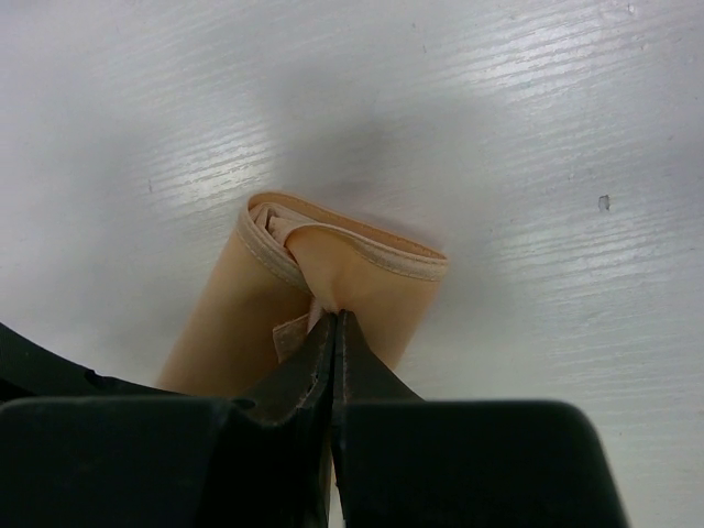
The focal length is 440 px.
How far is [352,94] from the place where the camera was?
14.6cm

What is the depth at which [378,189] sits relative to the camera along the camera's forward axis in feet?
0.504

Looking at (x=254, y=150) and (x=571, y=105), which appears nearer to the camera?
(x=571, y=105)

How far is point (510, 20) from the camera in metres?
0.130

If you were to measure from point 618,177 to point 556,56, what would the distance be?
42 mm

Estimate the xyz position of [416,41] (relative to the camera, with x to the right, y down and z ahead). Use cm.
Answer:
(2.0, -7.2, 13.7)

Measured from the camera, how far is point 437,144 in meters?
0.145

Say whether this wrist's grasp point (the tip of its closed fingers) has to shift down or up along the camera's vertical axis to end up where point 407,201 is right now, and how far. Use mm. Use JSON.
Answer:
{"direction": "up", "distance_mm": 42}

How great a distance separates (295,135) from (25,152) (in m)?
0.119

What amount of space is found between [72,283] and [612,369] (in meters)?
0.227

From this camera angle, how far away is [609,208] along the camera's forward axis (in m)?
0.139

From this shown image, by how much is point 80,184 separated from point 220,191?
0.064m

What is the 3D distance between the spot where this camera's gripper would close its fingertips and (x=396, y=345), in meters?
0.023

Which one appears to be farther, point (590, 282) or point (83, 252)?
point (83, 252)

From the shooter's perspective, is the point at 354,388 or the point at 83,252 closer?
the point at 354,388

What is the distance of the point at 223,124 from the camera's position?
158 millimetres

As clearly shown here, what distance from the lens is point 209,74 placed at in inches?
6.05

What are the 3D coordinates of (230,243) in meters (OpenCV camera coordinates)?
(-0.044, -0.008, 0.155)

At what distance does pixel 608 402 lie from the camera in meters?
0.159

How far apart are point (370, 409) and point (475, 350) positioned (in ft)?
0.456

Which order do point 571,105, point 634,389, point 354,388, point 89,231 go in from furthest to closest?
point 89,231 > point 634,389 > point 571,105 > point 354,388

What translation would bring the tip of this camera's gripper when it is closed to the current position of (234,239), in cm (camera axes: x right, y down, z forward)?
(-3.7, -2.9, 0.4)

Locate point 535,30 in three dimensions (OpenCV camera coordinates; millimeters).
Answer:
(54, -71, 129)

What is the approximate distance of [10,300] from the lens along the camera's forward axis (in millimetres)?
207

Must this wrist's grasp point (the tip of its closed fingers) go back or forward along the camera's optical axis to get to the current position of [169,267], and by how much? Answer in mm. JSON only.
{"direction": "forward", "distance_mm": 33}

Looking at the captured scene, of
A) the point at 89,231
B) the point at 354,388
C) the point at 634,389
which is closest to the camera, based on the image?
the point at 354,388

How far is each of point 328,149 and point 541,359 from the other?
0.109 m
